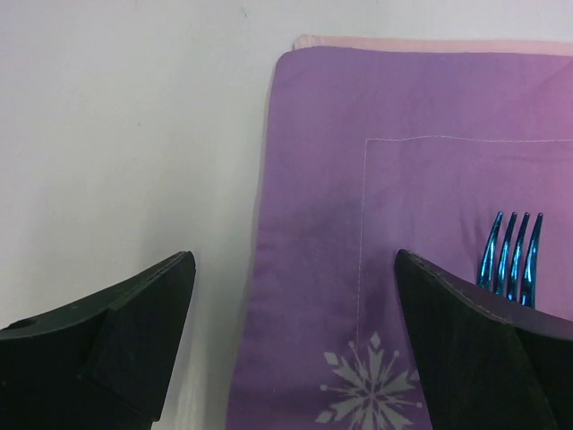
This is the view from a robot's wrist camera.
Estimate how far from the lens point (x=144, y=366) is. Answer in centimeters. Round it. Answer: I'd say 10 cm.
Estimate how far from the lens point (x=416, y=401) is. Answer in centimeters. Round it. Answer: I'd say 13 cm.
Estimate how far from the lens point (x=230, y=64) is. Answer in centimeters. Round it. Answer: I'd say 19 cm.
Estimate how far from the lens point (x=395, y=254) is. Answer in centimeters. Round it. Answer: I'd say 15 cm.
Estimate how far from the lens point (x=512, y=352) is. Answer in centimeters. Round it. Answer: I'd say 7 cm.
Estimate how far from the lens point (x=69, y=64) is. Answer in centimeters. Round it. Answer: I'd say 20 cm.
